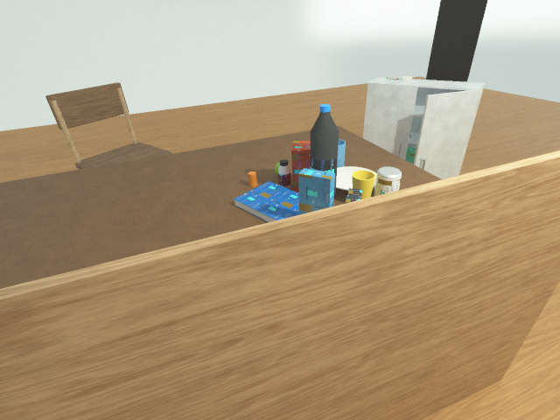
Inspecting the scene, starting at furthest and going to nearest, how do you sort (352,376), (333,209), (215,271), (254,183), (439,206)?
(254,183), (352,376), (439,206), (333,209), (215,271)

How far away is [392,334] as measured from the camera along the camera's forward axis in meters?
0.665

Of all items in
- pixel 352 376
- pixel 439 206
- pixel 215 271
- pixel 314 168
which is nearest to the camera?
pixel 215 271

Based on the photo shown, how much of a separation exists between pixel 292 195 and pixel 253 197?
0.440 feet

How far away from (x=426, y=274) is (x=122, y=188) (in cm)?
111.2

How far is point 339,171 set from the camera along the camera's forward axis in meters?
1.206

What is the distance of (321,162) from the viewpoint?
0.958 meters

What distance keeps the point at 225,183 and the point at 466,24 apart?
2260mm

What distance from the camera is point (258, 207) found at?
98.7cm

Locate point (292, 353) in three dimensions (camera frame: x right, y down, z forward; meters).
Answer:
(0.023, 0.263, 0.567)

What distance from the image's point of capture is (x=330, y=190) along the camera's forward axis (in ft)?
2.658

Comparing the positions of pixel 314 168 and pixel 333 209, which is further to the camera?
pixel 314 168

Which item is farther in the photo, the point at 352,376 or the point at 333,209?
the point at 352,376

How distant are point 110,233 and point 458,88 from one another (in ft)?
5.586

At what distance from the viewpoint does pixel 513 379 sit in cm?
110.6

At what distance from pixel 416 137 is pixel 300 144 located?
3.740 feet

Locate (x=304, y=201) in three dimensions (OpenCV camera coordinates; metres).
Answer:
(0.070, -0.023, 0.864)

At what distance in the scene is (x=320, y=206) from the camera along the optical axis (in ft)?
2.777

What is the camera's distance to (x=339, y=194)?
1081mm

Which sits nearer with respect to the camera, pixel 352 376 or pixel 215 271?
pixel 215 271

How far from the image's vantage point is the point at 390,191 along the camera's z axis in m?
0.968

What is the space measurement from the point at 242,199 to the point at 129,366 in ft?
2.165

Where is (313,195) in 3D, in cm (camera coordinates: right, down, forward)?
(9.2, -3.9, 84.0)
